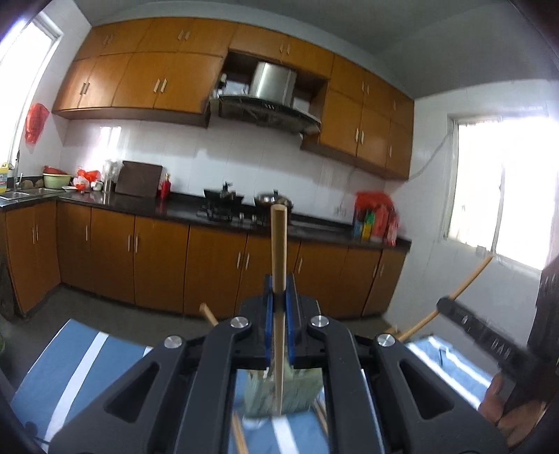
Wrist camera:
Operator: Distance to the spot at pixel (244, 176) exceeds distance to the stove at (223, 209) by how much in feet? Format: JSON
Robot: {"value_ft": 0.9}
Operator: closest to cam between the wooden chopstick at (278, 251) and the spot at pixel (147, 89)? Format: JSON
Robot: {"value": "wooden chopstick at (278, 251)"}
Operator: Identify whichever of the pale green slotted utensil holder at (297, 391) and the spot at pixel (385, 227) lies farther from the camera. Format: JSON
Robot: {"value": "spot at pixel (385, 227)"}
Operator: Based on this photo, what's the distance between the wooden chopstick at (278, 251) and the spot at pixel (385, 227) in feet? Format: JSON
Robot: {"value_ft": 6.8}
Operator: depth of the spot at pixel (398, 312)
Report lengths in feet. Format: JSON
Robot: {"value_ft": 5.9}
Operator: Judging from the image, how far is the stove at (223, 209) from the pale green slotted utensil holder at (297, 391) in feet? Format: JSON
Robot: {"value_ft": 4.7}
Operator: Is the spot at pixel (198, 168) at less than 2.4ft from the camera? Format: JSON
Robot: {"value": false}
